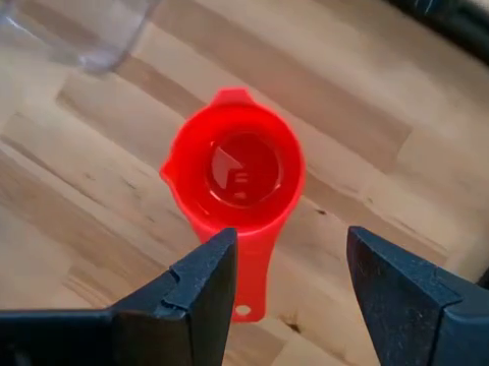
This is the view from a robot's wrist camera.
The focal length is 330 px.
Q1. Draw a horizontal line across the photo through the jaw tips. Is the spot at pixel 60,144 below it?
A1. No.

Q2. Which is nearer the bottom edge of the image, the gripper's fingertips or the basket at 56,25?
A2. The gripper's fingertips.

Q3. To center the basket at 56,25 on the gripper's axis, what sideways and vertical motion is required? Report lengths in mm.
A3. 163 millimetres left, 80 millimetres up.

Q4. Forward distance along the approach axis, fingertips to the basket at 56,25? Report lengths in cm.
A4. 17 centimetres.

